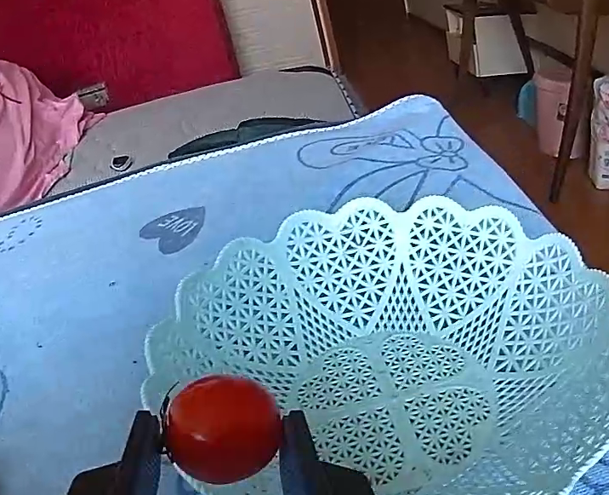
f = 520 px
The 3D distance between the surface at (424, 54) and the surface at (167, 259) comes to 3.67 meters.
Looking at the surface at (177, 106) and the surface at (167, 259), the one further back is the surface at (177, 106).
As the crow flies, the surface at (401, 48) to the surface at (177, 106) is 2.41 meters.
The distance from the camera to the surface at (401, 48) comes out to 3.88 meters.
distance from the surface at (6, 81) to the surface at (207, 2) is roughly 1.35 meters
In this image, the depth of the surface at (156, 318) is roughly 0.34 meters.
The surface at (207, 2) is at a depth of 2.74 meters.
